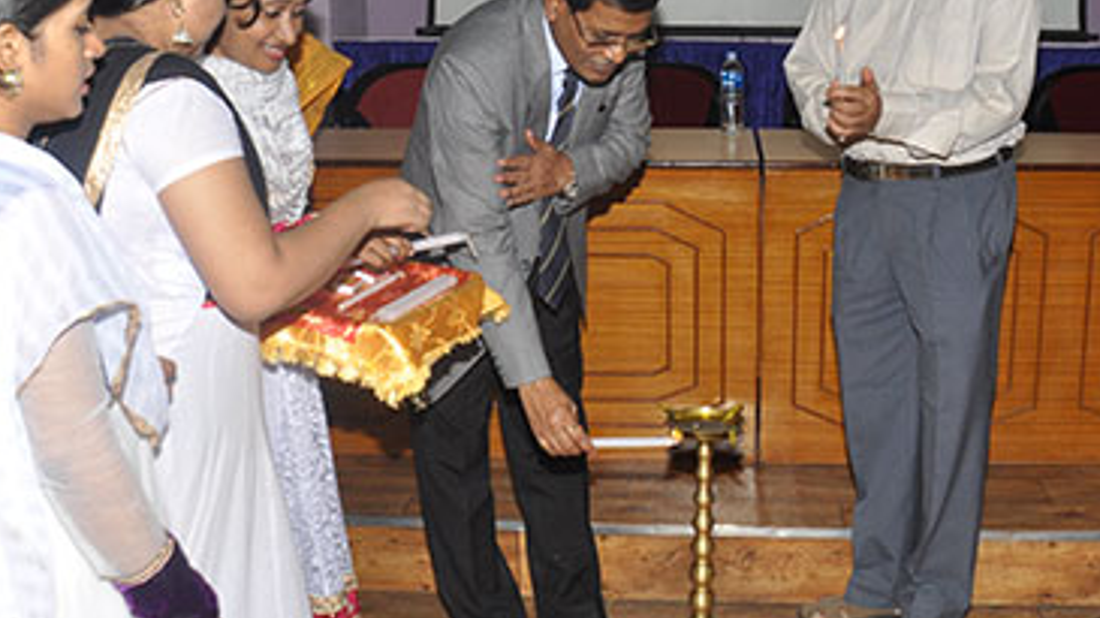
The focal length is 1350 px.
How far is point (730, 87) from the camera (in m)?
4.223
